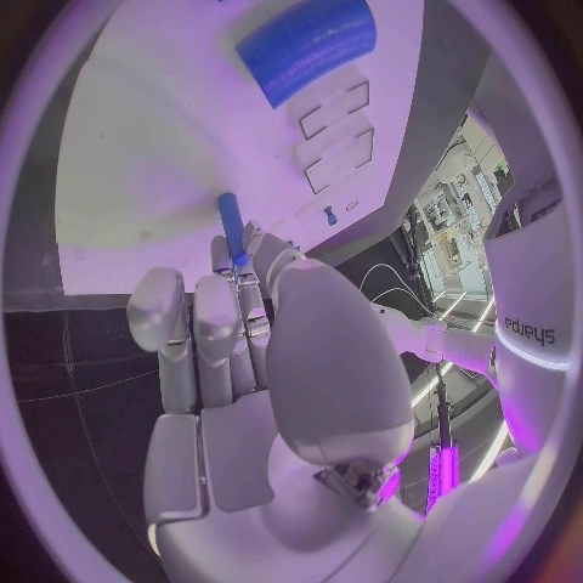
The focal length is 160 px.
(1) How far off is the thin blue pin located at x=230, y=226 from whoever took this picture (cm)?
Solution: about 12.2 centimetres
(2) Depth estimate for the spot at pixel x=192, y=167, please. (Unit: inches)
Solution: about 3.8 inches
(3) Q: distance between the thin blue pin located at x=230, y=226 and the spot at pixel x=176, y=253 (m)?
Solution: about 0.103 metres
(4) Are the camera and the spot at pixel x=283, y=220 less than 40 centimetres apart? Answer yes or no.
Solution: yes
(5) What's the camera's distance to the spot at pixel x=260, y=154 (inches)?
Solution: about 4.5 inches
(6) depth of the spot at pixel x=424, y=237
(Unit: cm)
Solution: about 242.1 centimetres
